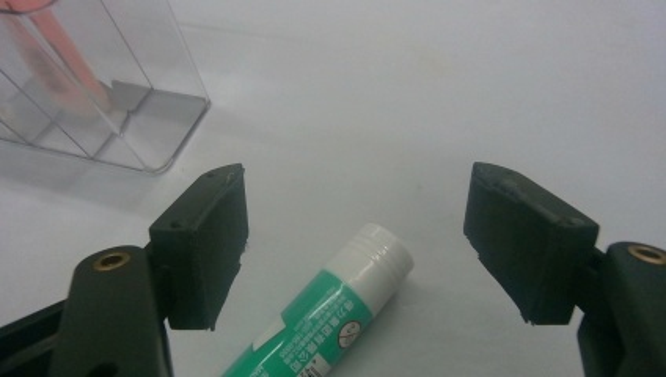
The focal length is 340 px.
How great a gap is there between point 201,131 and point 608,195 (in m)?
0.21

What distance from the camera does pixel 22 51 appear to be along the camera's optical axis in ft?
0.39

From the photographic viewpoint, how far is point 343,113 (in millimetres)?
196

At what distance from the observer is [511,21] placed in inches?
9.52

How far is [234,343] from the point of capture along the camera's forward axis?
0.13 meters

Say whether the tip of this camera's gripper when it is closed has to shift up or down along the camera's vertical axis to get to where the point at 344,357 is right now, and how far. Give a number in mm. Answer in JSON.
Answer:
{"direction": "down", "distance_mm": 57}

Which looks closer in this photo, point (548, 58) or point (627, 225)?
point (627, 225)

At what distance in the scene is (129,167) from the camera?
179 millimetres

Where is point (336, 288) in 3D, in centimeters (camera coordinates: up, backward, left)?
(-3.4, -11.6, -0.2)

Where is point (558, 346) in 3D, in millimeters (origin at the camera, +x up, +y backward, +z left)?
(-59, -127, -85)

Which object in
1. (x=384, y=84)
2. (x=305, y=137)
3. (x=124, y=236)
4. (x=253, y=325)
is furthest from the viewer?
(x=384, y=84)

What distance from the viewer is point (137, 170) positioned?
0.18 metres

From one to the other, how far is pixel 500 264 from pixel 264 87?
6.80 inches

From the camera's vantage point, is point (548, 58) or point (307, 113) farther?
point (548, 58)

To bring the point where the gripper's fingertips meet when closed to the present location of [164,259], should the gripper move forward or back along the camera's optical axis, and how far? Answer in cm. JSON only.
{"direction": "back", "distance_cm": 4.5}

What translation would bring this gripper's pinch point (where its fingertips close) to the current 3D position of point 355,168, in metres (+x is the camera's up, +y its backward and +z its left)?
(0.016, -0.063, -0.003)

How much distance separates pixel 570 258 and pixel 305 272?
100 millimetres

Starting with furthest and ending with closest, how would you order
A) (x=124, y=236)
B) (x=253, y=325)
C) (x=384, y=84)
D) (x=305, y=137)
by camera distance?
(x=384, y=84) → (x=305, y=137) → (x=124, y=236) → (x=253, y=325)

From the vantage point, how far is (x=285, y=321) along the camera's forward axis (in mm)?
112

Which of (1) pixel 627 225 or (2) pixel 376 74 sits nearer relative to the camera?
(1) pixel 627 225

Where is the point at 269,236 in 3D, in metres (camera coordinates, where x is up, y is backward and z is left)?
(-0.022, -0.156, 0.029)

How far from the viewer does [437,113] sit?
19.4 cm

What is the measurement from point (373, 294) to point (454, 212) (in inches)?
2.53

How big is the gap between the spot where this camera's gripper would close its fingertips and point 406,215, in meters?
0.05

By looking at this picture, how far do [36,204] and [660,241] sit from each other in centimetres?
29.3

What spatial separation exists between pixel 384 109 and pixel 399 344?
12.5cm

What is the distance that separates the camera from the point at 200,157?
182 mm
